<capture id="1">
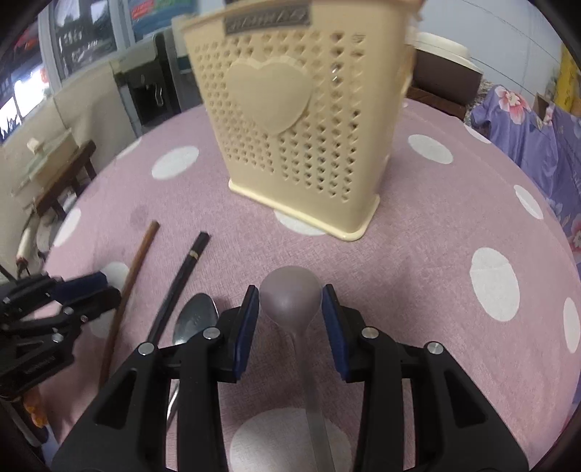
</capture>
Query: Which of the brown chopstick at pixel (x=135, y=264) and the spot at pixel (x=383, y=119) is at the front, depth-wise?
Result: spot at pixel (x=383, y=119)
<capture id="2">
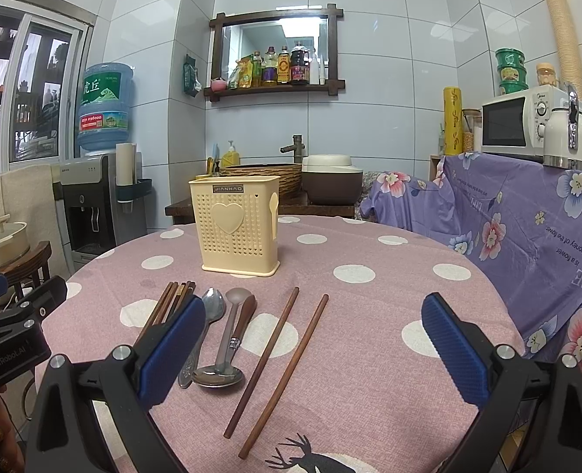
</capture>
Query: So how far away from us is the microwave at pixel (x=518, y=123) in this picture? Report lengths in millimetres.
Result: 638
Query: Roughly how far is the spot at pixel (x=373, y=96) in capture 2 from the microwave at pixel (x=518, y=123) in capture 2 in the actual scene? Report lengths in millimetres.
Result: 815
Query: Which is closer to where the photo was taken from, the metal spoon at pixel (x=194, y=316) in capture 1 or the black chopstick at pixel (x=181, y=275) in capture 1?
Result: metal spoon
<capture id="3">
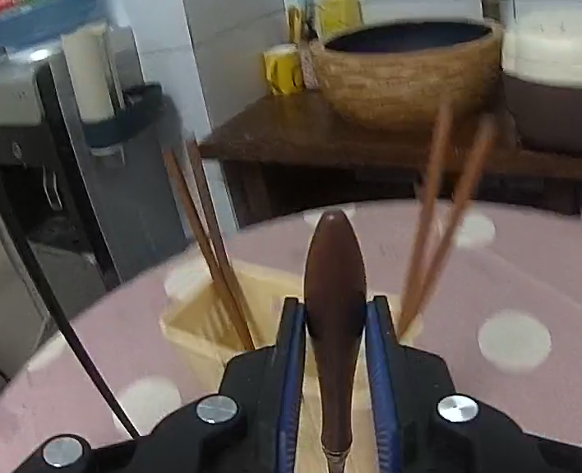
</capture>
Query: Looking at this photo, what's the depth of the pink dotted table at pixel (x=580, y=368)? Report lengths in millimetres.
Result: 375
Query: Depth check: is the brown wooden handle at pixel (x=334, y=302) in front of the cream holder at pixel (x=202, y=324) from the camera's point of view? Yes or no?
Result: Yes
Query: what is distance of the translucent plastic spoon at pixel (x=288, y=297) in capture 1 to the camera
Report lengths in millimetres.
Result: 120
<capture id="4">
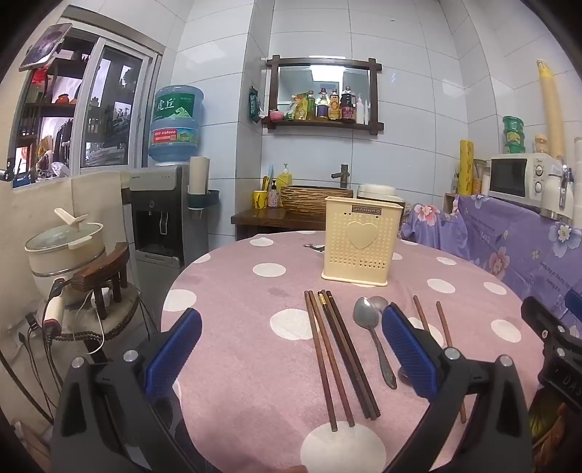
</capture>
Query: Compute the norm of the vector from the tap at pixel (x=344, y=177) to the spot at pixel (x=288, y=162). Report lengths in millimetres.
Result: 381
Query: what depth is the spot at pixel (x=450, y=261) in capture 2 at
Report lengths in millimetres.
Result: 447
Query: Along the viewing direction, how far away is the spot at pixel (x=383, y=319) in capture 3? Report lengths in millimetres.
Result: 111
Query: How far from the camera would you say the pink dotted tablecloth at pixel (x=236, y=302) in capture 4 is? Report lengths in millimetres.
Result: 340
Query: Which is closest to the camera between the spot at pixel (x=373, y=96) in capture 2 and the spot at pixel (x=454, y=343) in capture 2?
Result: spot at pixel (x=454, y=343) in capture 2
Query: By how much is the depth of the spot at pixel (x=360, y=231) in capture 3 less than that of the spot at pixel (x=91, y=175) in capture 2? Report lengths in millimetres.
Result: 202
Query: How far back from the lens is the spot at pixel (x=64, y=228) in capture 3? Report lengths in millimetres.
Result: 1079
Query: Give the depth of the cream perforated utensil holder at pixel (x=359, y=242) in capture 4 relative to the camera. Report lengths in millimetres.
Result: 395
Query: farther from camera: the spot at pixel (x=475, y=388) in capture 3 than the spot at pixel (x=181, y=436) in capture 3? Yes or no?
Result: Yes
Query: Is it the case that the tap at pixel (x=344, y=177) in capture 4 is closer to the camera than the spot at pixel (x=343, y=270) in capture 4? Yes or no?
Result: No
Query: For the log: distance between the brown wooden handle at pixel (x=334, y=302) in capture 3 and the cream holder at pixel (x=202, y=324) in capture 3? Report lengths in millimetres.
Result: 214
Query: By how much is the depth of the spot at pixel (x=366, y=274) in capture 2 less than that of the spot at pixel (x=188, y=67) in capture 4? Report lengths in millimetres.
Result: 488
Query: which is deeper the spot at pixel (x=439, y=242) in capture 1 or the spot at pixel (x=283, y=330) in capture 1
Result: spot at pixel (x=439, y=242) in capture 1
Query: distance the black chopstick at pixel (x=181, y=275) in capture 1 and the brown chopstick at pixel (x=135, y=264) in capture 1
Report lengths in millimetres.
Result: 53
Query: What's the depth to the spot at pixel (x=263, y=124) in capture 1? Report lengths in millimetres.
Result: 124
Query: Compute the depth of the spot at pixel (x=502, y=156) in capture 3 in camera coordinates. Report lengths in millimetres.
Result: 739
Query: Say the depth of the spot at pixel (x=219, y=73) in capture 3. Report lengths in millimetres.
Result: 1053
